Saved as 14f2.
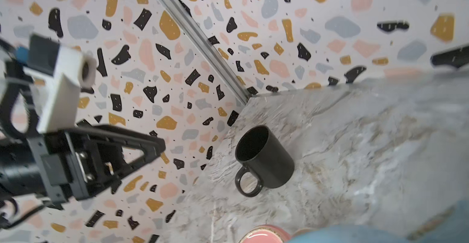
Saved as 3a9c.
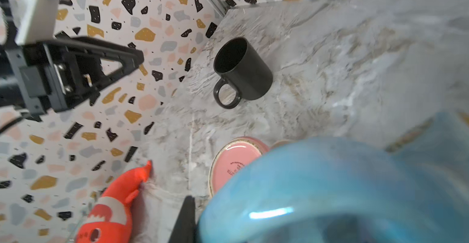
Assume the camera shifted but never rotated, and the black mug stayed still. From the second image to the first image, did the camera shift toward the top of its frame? yes
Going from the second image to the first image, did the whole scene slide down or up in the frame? down
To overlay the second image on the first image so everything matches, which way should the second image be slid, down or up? down
